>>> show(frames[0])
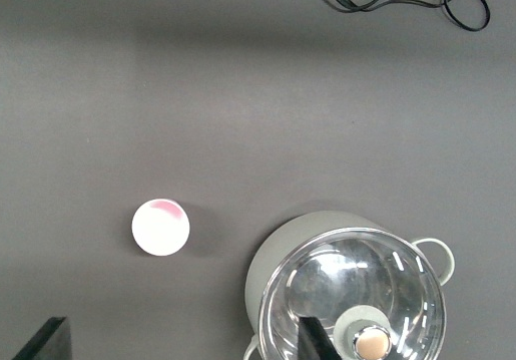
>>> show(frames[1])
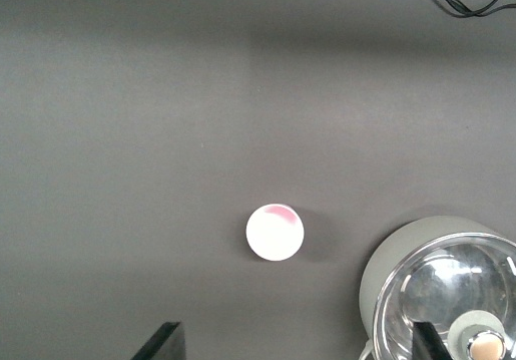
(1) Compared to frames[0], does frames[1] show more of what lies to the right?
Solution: No.
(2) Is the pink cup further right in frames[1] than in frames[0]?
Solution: Yes.
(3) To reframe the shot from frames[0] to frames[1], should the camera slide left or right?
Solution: Left.
